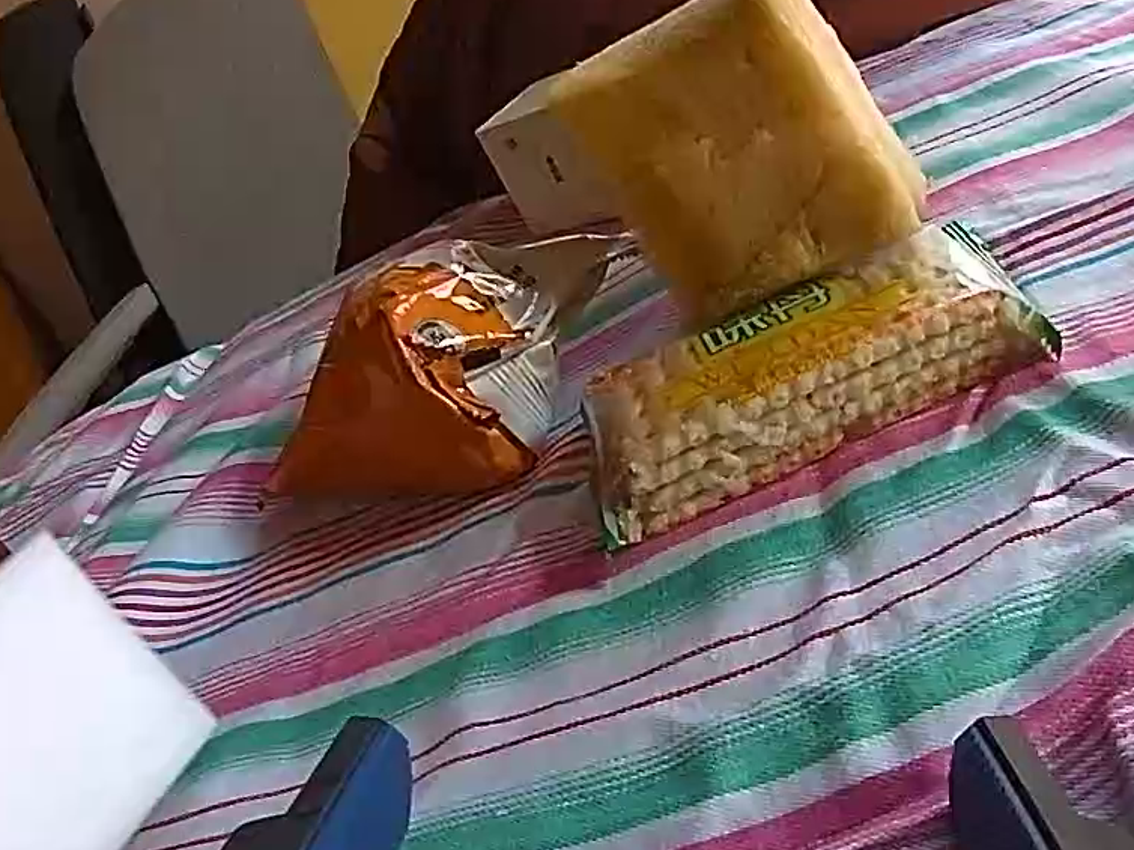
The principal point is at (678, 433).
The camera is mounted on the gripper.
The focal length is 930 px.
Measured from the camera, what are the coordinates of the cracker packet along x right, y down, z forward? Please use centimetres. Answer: [2.7, -2.1, 18.3]
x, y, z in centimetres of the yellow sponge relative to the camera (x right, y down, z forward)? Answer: [1.5, -7.8, 19.8]
